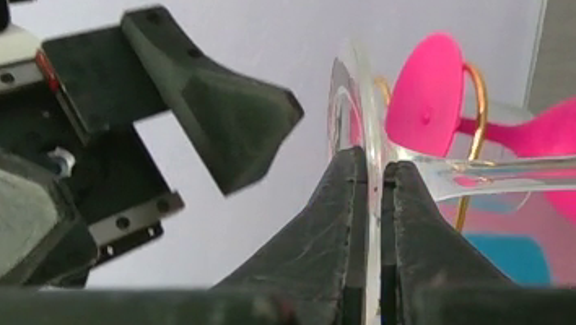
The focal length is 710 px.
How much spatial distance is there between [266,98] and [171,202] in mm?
70

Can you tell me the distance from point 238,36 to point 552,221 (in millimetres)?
393

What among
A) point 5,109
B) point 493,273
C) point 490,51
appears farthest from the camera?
point 490,51

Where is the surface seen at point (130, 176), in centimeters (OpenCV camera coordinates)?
(-6.5, 0.5, 31.3)

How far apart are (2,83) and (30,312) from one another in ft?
0.928

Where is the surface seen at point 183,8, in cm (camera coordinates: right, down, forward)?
(-11.1, -16.8, 77.5)

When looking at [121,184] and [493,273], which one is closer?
[493,273]

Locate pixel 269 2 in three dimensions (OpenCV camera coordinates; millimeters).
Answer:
(-20, -184, 804)

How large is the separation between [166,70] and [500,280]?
254 millimetres

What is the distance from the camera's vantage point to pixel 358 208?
0.113m

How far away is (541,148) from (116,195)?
189 millimetres

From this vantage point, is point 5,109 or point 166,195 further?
point 166,195

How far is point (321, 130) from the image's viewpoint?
83.5cm

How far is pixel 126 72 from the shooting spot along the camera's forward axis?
31.8 cm

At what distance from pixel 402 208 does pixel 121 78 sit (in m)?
0.227

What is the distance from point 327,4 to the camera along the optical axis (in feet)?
2.702

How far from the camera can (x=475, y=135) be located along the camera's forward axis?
0.298 meters

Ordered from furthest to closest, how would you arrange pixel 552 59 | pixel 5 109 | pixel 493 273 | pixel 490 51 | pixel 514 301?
1. pixel 490 51
2. pixel 552 59
3. pixel 5 109
4. pixel 493 273
5. pixel 514 301

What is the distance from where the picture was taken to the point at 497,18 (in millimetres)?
893

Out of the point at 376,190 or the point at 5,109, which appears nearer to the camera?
the point at 376,190

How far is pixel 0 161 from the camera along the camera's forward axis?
9.07 inches

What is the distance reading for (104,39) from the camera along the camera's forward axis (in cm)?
32.2

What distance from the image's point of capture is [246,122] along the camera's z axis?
0.961 ft
